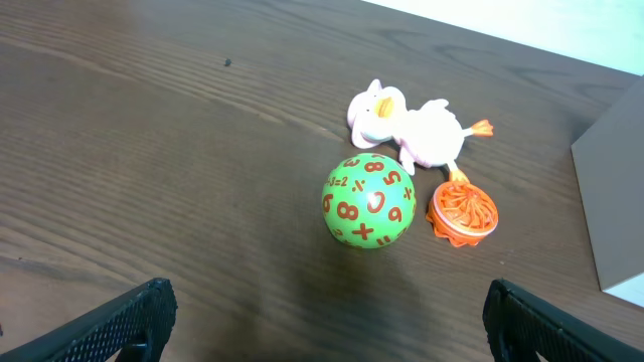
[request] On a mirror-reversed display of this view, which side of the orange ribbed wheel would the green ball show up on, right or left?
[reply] Right.
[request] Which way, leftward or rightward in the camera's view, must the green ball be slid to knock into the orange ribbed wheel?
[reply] Rightward.
